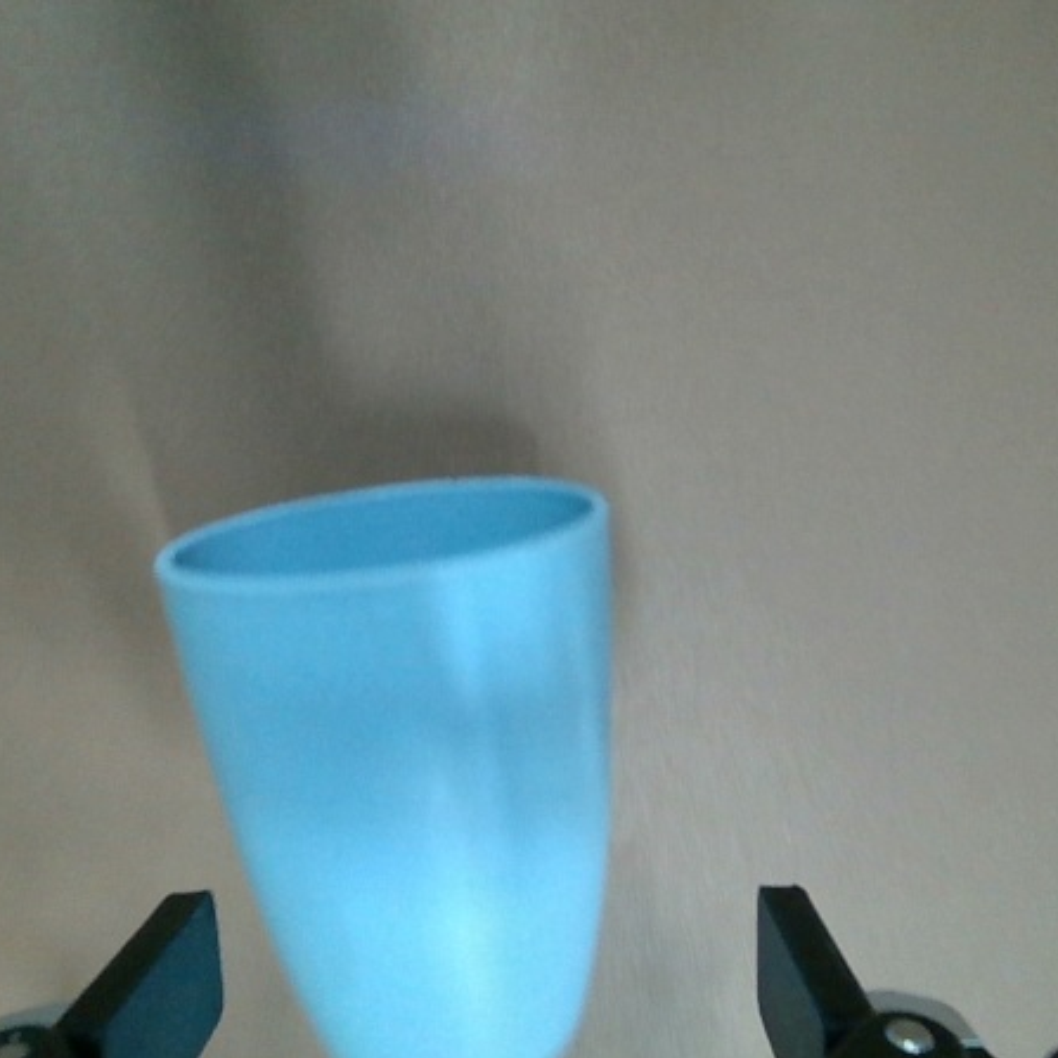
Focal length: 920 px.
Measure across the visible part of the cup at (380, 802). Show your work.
Real size: about 7.6 cm
Edge pixels: (228, 813), (609, 786)
Size in the image = sqrt((609 - 228)^2 + (813 - 786)^2) = 382 px
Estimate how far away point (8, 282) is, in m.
0.181
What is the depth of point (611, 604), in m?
0.205
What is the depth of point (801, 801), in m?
0.220
